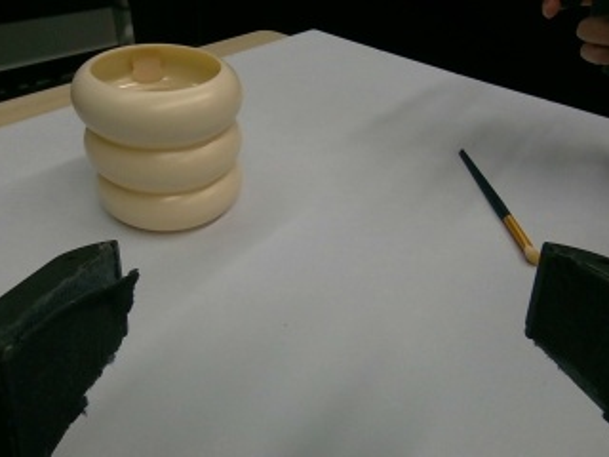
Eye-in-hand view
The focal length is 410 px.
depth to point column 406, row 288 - 273 mm
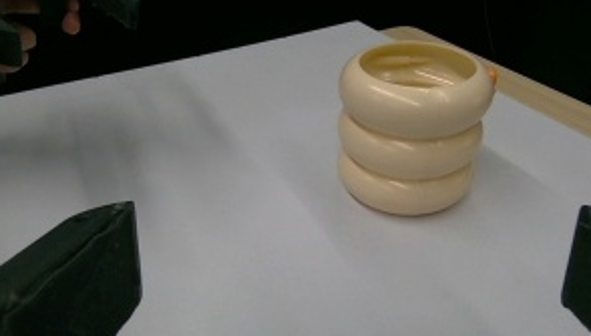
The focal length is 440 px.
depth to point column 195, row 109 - 457 mm
